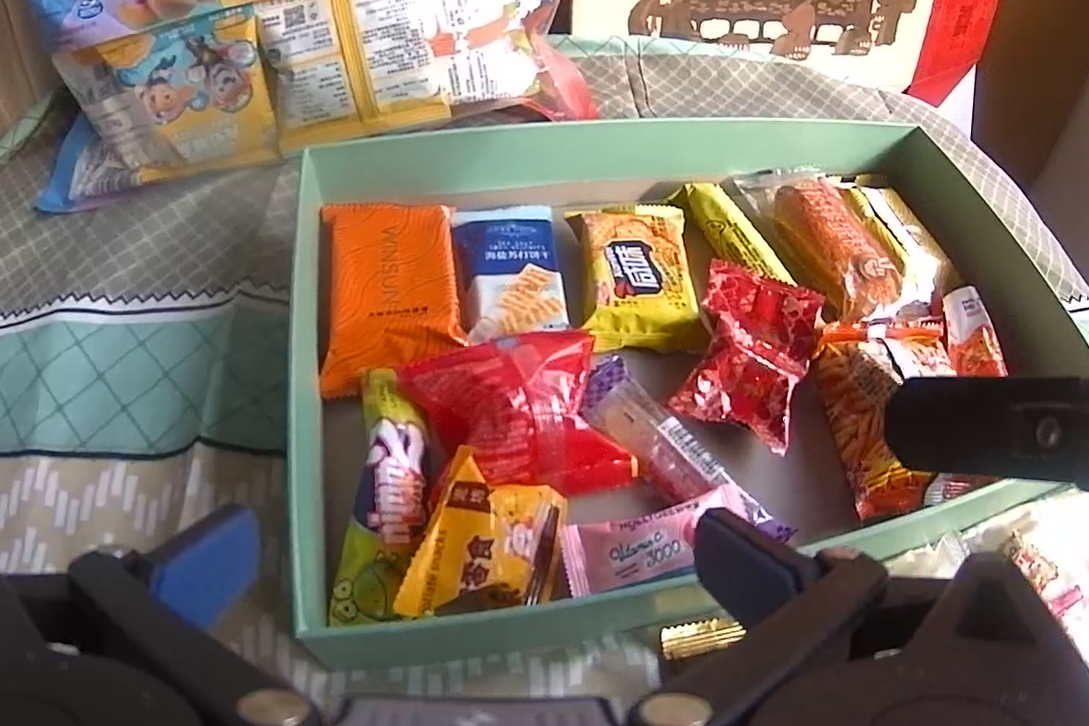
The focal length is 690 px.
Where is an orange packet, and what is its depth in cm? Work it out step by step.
Pixel: (392, 309)
Edge pixels: (331, 300), (458, 300)
Span in the image = 458 - 331 = 127 px
Physical span ≈ 5.8 cm
Depth = focal length * physical span / span in the image = 690 * 5.8 / 127 = 31.5 cm
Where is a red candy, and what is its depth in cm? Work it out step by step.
Pixel: (509, 396)
Edge pixels: (493, 342), (535, 484)
Span in the image = sqrt((535 - 493)^2 + (484 - 342)^2) = 148 px
Physical span ≈ 5.7 cm
Depth = focal length * physical span / span in the image = 690 * 5.7 / 148 = 26.6 cm
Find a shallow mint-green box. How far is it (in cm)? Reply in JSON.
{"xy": [606, 159], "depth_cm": 35.9}
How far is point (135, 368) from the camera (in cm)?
31.1
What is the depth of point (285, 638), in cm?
23.0
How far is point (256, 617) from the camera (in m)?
0.234
